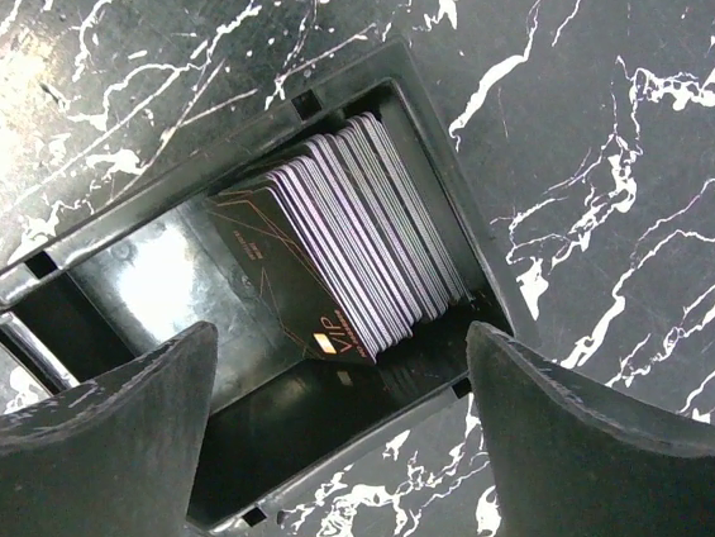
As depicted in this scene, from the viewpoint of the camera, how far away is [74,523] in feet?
0.226

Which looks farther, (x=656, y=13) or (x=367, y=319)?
(x=656, y=13)

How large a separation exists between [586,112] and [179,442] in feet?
0.771

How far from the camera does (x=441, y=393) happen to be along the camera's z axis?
18.0cm

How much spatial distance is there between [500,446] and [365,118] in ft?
0.385

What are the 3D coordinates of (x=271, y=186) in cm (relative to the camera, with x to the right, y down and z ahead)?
(-3.1, -2.9, 17.8)

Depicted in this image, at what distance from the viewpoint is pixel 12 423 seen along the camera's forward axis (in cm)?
7.4

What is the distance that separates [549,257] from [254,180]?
16.3 cm

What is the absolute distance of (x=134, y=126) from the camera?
0.205 metres

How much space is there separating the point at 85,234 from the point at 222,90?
98 millimetres

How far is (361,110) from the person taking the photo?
176mm

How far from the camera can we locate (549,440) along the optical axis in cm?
8.9

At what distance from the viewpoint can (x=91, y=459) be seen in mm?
74

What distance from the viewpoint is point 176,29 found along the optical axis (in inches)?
7.83

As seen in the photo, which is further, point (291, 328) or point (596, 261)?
point (596, 261)

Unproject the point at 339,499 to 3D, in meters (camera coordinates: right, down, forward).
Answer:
(-0.010, 0.131, 0.279)

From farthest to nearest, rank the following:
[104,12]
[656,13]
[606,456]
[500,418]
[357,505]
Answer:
[357,505] > [656,13] > [104,12] > [500,418] > [606,456]

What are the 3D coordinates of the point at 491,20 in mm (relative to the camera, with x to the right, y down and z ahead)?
(61, -112, 224)

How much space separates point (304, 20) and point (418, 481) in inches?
9.77

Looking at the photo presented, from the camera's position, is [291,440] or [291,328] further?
[291,328]

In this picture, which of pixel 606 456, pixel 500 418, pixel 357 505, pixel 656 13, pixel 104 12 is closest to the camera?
pixel 606 456

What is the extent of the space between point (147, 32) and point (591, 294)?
253mm

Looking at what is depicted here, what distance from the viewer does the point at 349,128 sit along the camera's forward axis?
17.8 cm
